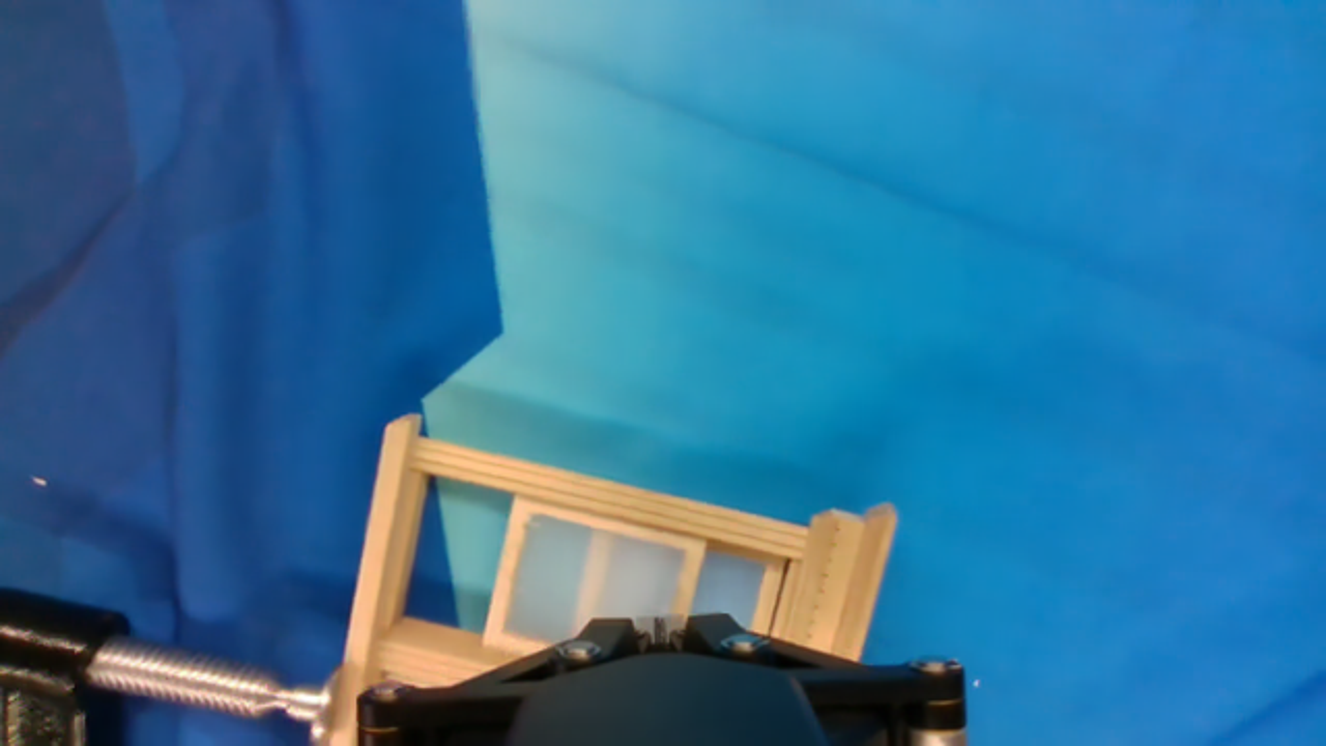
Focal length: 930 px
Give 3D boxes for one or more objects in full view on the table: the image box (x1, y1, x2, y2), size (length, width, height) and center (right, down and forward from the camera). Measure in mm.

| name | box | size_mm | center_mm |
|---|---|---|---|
| wooden frame with windows | [338, 414, 897, 702] | [141, 76, 30] | [-14, 60, 268] |

